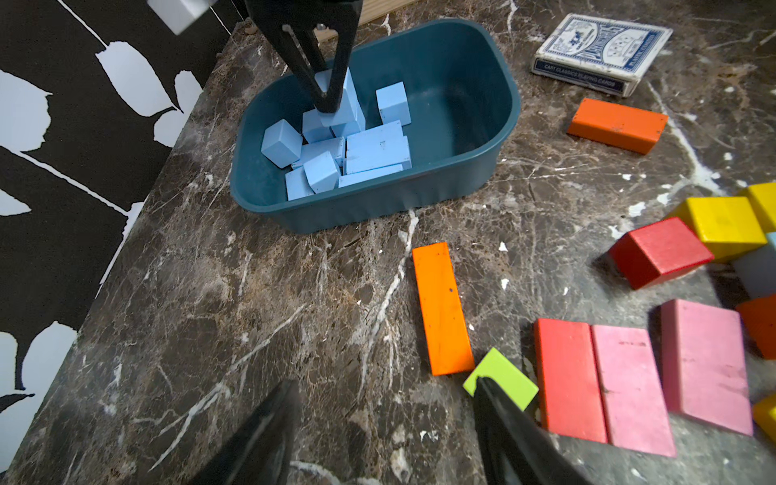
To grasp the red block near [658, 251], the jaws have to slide right.
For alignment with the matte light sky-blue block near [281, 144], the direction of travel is left.
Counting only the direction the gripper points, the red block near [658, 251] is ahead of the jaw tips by 3.2 inches.
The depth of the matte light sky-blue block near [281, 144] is 11.0 inches.
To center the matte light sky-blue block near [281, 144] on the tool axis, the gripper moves 4.0 inches to the left and 1.6 inches up.
